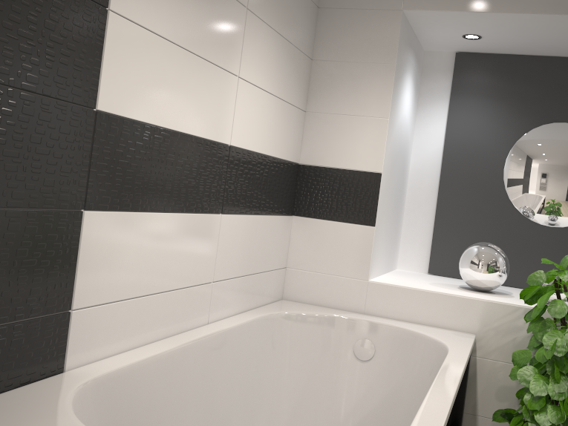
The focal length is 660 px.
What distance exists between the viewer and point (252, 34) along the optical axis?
8.95 ft

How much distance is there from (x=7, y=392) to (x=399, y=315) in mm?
2109

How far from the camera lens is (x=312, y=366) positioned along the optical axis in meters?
3.22

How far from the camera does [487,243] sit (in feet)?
11.4

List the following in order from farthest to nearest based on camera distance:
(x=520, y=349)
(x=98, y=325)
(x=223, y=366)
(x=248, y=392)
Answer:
(x=520, y=349) > (x=248, y=392) > (x=223, y=366) > (x=98, y=325)

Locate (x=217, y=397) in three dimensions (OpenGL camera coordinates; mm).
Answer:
(-257, -718, -2585)

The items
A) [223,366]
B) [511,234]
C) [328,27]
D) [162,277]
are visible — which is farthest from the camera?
[511,234]

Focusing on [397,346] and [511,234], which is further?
[511,234]

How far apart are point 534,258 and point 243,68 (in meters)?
2.21

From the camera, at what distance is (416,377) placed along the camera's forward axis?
302cm

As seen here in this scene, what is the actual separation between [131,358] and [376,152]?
5.87 ft

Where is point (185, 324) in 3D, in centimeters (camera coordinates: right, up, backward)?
(-37, -42, -250)

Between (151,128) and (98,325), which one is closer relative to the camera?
(98,325)

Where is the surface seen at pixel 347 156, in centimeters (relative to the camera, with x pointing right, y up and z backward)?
(33, 30, -342)

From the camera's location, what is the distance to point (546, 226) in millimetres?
3856

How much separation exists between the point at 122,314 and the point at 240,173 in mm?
920

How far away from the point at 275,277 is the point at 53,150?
72.9 inches

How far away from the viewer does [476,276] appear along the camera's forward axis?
11.2 ft

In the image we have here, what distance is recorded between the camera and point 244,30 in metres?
2.66

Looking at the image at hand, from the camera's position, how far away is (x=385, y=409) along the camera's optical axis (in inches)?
123

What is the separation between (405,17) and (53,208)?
7.72 feet

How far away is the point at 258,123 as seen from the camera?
2.91 m

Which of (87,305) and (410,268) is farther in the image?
(410,268)
